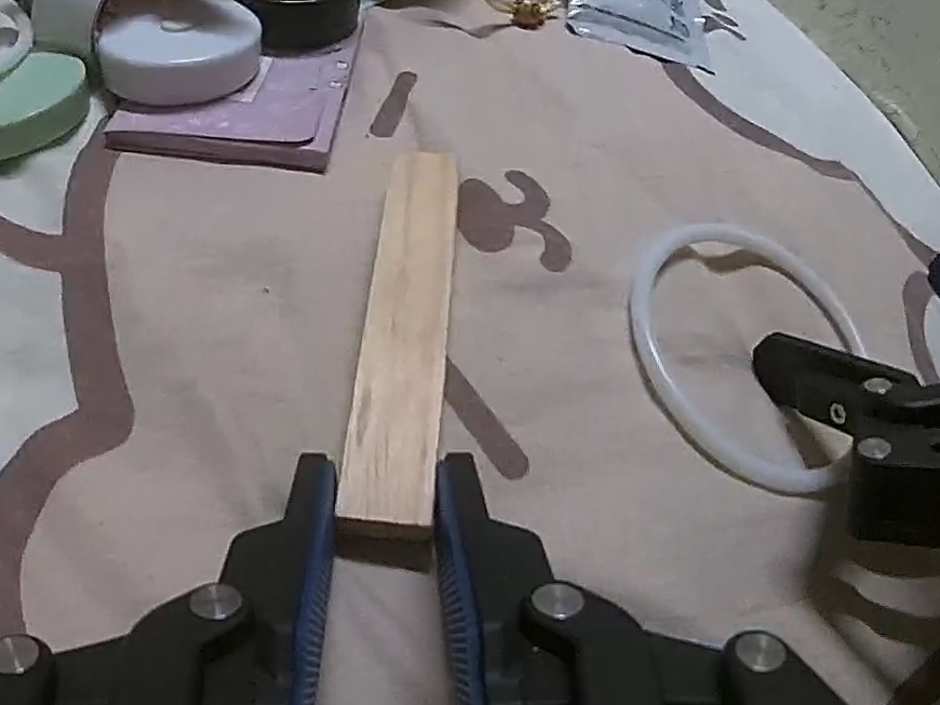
The black tin at (311, 2) — depth?
A) 12.1 centimetres
B) 55.2 centimetres
C) 20.0 centimetres
D) 33.3 centimetres
C
How far should the jaws open to grab the pale wooden strip in centimetres?
1.8 centimetres
What's the range from the camera to the white round case?
A) 54.1 centimetres
B) 30.7 centimetres
C) 95.5 centimetres
D) 17.4 centimetres
D
Of the purple notebook and the pale wooden strip, which has the smaller depth?
A) the pale wooden strip
B) the purple notebook
A
Say the depth of the green round tin at (14, 121).
A) 15.6 centimetres
B) 7.3 centimetres
A
